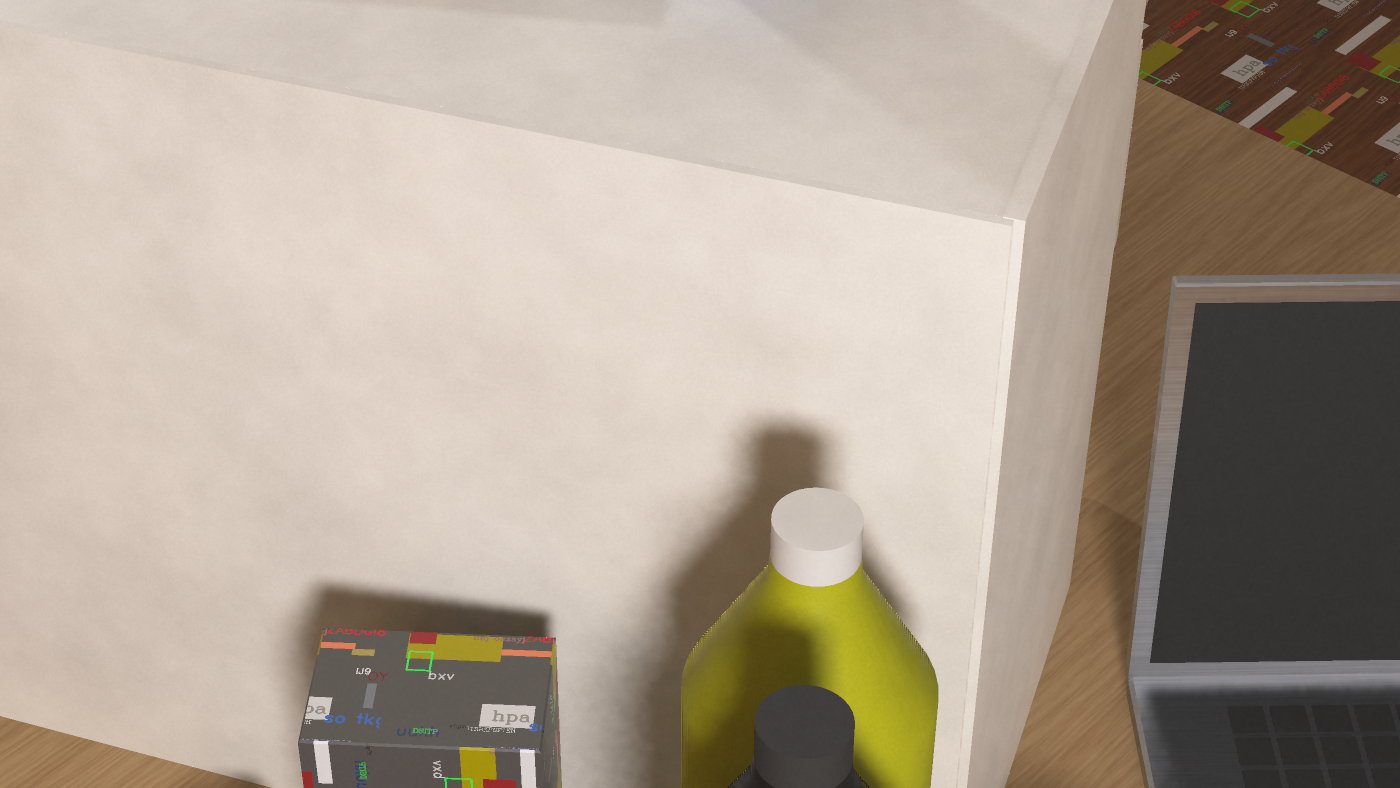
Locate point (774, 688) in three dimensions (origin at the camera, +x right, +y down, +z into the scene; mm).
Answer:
(24, 97, 898)

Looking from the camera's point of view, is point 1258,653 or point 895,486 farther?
point 1258,653

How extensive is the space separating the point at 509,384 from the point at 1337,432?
379 millimetres

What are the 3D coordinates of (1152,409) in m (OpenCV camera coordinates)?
(0.232, 0.008, 1.404)

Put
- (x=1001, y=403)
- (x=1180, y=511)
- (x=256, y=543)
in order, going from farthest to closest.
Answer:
(x=1180, y=511) > (x=256, y=543) > (x=1001, y=403)

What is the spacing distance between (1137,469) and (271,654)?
461mm

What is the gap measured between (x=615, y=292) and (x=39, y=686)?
15.80 inches

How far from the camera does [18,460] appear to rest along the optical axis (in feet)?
3.68

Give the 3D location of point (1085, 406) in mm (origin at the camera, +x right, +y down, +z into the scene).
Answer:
(169, 5, 1199)

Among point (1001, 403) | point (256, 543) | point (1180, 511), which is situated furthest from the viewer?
point (1180, 511)

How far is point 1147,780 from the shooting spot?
1.20 m

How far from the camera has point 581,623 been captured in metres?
1.07

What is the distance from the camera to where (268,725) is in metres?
1.18

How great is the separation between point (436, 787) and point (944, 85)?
0.32m

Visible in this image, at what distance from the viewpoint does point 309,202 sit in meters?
0.98

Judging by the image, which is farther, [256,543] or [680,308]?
[256,543]

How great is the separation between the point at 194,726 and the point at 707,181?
418 millimetres

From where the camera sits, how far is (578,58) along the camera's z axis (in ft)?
3.15

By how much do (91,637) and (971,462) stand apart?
0.43m

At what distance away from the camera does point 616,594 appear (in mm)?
1057

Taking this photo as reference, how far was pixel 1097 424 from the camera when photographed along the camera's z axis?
4.575 feet

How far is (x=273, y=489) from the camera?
108.2cm
